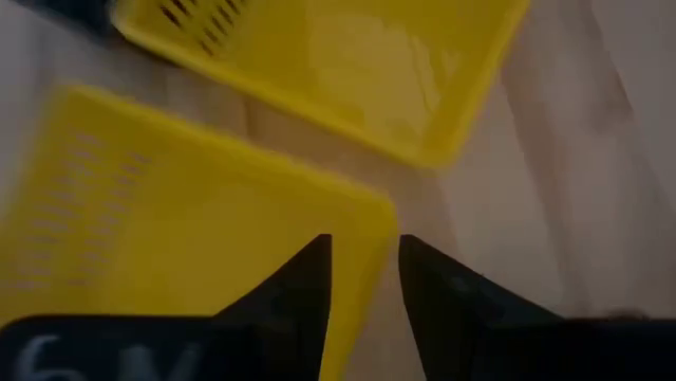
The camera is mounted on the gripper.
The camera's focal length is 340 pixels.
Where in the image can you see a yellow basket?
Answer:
(190,243)
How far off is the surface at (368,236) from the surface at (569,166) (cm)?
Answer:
9.9cm
